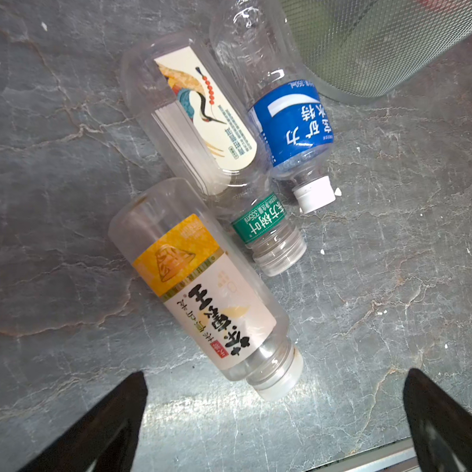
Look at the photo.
If the yellow-labelled bottle at 202,294 is tapped gently on its left side as the camera sees it, so it shifts a bit, are the blue-labelled bottle at 288,122 and the yellow-labelled bottle at 202,294 closer together or further apart afterwards? Closer together
After a horizontal flip of the picture, which one should I tell a viewer is the leftmost, the blue-labelled bottle at 288,122 or the yellow-labelled bottle at 202,294? The blue-labelled bottle
